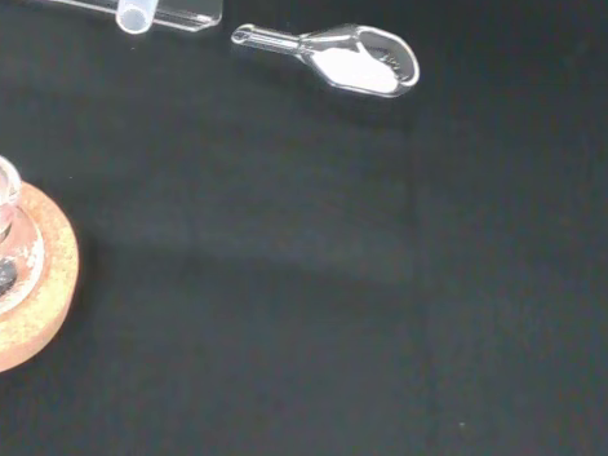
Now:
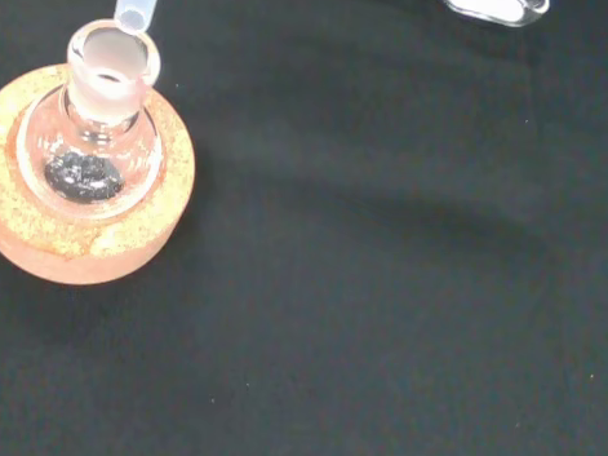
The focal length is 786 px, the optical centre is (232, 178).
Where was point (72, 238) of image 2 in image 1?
out of view
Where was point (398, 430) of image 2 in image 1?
out of view
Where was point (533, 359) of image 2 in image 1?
[405, 410]
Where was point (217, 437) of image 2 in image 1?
out of view
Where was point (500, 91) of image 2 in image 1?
[375, 158]
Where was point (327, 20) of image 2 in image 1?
[212, 104]
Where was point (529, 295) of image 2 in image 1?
[402, 349]
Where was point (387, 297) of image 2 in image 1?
[269, 363]
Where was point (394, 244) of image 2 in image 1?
[275, 312]
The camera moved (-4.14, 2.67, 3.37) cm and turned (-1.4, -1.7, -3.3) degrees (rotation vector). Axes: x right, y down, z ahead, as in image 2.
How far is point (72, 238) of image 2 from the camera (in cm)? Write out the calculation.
Match in image 1: out of view, so can't triangulate
Depth ≈ 26.9 cm
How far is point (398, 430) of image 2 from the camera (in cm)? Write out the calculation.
Match in image 1: out of view, so can't triangulate
Depth ≈ 30.3 cm
